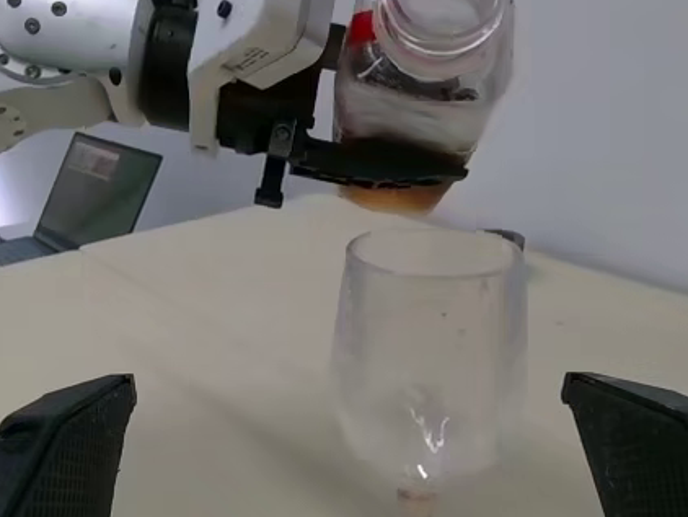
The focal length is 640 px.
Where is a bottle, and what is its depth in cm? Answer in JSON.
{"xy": [429, 39], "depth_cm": 21.3}
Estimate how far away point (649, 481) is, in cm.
8.1
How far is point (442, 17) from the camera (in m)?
0.212
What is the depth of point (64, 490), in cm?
7.4
